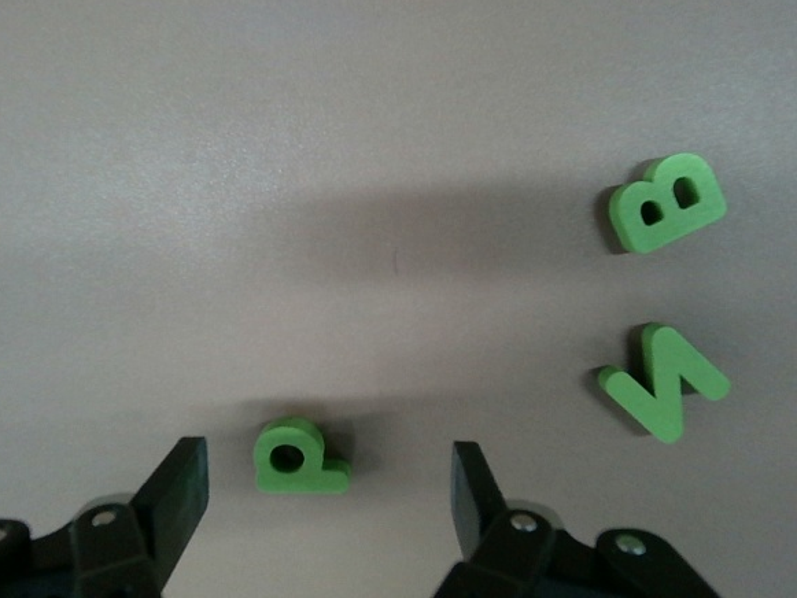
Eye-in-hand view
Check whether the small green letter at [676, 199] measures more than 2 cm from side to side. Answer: yes
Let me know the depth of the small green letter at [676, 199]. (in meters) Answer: 0.174 m
